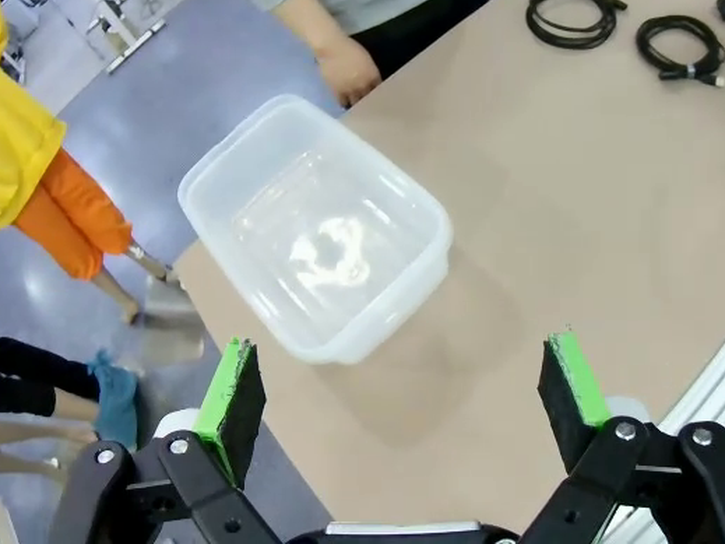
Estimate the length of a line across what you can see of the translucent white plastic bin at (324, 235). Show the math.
True size ≈ 21.3 cm
Opposite edges: (244, 298), (385, 158)
Apparent size = √((385 − 244)² + (298 − 158)²) = 199 px
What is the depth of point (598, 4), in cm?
74.0
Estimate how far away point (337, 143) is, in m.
0.611
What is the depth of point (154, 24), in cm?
298.2
